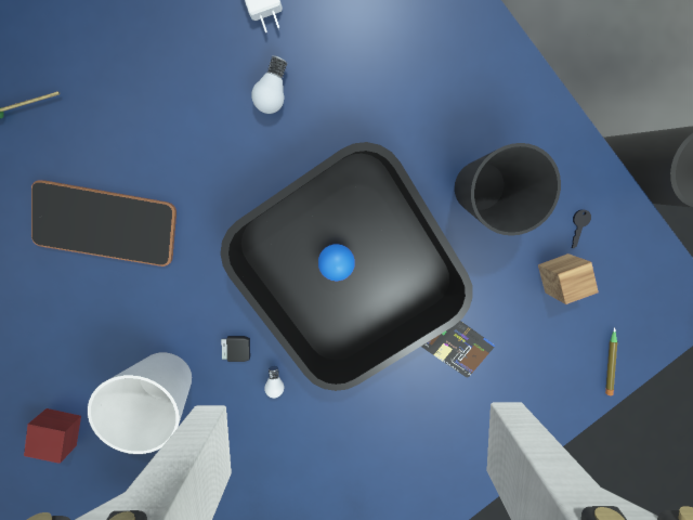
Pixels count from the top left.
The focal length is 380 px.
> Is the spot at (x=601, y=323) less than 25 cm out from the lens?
no
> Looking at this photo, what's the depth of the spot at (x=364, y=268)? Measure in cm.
Approximately 43.6 cm.
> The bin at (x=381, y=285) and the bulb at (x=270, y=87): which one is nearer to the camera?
The bulb is nearer.
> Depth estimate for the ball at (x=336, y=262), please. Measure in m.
I'd say 0.393 m.
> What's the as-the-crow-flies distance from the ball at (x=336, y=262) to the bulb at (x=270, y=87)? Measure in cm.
Around 18.2 cm, point to point.
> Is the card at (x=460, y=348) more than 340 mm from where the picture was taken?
yes
